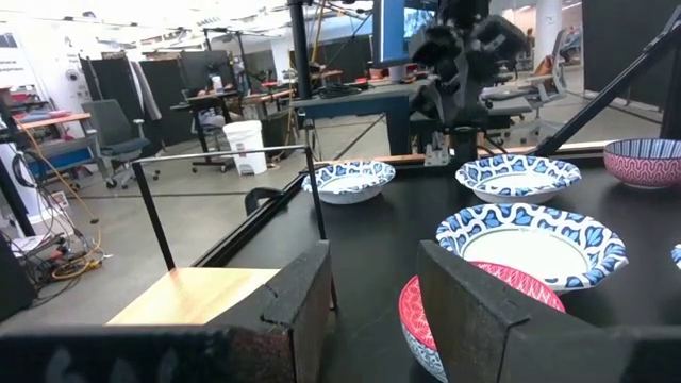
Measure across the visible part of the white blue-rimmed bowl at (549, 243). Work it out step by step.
Physical span ≈ 17.8 cm
Edge pixels: (456, 213), (617, 269)
Span in pixels = √((617 − 456)² + (269 − 213)²) = 170 px
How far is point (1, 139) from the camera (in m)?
2.525
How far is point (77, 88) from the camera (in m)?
5.110
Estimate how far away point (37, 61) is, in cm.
473.1
